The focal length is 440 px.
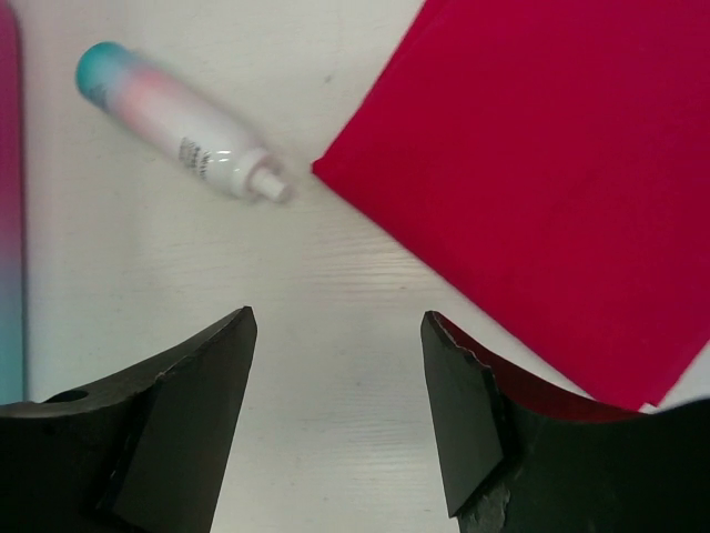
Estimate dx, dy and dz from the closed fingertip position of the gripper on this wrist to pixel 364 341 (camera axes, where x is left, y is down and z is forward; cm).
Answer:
(-1.2, 2.8, 13.7)

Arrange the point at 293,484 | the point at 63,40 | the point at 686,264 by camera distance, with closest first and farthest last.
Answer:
the point at 686,264, the point at 293,484, the point at 63,40

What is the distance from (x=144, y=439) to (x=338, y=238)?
0.225 metres

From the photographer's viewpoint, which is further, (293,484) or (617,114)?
(293,484)

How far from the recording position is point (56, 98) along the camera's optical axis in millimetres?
326

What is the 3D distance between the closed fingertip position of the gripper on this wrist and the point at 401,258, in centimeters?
14.2

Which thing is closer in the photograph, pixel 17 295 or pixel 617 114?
pixel 617 114

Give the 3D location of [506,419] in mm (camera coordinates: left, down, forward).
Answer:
(-26, 25, 74)

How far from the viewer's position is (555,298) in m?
0.255

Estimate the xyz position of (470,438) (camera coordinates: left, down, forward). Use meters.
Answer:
(-0.025, 0.036, 0.095)

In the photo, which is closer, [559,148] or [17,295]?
[559,148]

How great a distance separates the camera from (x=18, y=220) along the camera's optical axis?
1.046 ft

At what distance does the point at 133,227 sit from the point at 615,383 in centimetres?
33.2

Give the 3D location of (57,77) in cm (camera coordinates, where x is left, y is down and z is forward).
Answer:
(22.7, -14.9, 32.7)

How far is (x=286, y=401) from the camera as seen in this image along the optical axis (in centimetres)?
29.2

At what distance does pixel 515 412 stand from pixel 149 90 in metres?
0.289

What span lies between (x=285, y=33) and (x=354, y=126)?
88 mm

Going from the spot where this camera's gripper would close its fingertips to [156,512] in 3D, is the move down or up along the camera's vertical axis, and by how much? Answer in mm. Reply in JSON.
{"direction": "down", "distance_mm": 28}

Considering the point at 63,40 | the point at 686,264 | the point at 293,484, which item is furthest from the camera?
the point at 63,40

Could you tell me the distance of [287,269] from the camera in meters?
0.295

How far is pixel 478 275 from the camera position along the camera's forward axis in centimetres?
26.5

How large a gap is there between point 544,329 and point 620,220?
0.254 feet

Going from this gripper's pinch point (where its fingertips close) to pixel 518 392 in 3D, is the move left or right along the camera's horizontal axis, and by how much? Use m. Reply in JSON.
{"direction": "right", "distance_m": 0.037}

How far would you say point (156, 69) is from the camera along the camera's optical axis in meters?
0.289

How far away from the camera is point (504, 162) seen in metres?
0.265

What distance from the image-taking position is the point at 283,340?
0.294m

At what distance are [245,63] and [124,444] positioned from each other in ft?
0.978
